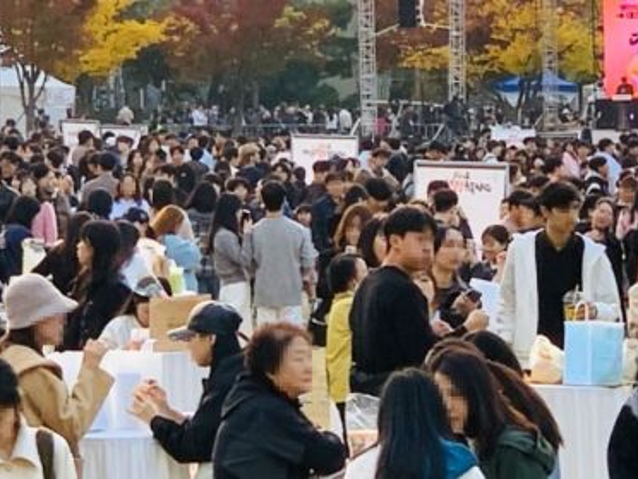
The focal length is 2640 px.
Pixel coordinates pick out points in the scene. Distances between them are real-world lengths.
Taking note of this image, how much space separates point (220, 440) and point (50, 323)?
5.00 feet

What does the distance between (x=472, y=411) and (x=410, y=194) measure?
16.6 meters

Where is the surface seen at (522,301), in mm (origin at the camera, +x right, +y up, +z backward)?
(953, -290, -12359)

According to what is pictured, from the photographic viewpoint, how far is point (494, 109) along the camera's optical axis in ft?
239

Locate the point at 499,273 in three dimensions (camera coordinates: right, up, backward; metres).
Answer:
(1.00, -0.19, -14.53)

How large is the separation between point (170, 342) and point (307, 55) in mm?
59263

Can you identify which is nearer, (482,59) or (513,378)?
(513,378)

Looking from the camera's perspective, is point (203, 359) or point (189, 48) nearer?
point (203, 359)

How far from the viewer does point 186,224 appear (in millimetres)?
18100

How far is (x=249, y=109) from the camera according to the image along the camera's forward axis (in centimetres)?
7504

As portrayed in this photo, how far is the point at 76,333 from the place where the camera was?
12676 millimetres

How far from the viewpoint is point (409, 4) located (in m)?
54.2

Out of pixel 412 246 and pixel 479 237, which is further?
pixel 479 237

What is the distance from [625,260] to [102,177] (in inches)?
257

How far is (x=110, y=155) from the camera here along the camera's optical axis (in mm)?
23319

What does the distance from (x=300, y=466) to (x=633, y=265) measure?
24.8ft

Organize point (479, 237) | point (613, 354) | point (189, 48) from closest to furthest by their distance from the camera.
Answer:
point (613, 354), point (479, 237), point (189, 48)

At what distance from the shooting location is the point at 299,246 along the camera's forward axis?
1823 cm

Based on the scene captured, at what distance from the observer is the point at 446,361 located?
7.52m

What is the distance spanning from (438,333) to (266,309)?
6.90m

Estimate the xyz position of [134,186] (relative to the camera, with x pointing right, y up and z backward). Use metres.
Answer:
(-1.49, 0.43, -21.35)

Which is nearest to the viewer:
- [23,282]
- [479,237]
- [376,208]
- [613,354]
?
[23,282]

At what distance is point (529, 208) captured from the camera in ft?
51.3
